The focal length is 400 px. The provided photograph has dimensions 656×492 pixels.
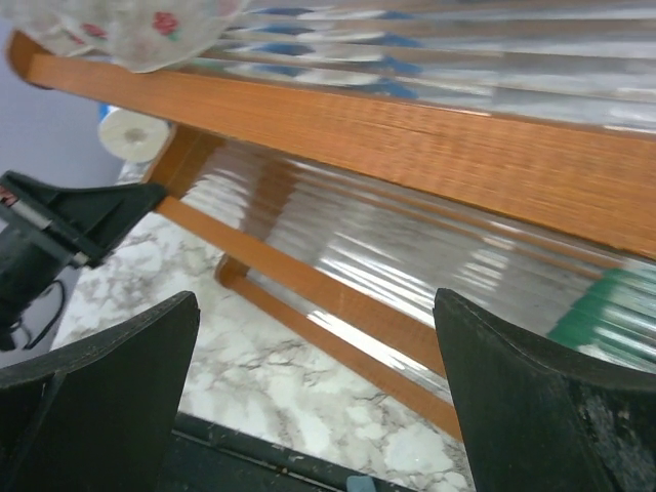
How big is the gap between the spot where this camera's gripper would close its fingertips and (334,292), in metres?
0.10

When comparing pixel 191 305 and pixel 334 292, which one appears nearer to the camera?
pixel 191 305

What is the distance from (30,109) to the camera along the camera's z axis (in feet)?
2.27

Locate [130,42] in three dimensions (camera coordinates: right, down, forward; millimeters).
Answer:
(-85, -87, 169)

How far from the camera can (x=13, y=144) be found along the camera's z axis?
0.67 metres

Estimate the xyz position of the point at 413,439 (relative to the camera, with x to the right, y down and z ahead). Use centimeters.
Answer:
(7.2, 16.5, 34.6)

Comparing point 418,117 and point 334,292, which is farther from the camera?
point 334,292

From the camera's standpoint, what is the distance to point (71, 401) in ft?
0.25

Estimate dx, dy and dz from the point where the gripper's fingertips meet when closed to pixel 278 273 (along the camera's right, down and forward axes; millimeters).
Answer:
(-30, -2, 130)

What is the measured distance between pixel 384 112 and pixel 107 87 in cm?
17.3

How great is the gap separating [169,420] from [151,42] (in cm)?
14.9

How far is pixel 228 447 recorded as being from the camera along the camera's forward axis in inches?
17.18

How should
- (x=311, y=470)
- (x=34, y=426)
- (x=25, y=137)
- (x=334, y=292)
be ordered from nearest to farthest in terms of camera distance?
(x=34, y=426) → (x=334, y=292) → (x=311, y=470) → (x=25, y=137)

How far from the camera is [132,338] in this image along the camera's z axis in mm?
101

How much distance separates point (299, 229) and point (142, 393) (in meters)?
0.39

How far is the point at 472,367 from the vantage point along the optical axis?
108 mm

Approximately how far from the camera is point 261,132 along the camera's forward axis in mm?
135

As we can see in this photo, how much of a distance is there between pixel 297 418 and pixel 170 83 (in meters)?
0.34

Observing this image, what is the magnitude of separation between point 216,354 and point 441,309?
0.41 meters

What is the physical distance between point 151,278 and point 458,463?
0.49m

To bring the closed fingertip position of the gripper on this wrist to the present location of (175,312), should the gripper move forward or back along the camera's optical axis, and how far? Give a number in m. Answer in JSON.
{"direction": "back", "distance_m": 0.021}

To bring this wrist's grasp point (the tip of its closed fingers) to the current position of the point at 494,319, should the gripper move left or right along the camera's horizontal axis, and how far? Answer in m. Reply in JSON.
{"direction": "right", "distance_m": 0.051}

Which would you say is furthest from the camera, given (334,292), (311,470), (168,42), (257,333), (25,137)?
(25,137)

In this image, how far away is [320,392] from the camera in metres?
0.40

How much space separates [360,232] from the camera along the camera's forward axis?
0.45m

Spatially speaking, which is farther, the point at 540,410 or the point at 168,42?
the point at 168,42

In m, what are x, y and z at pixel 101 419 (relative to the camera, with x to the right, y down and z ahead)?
(-0.050, 0.038, 0.088)
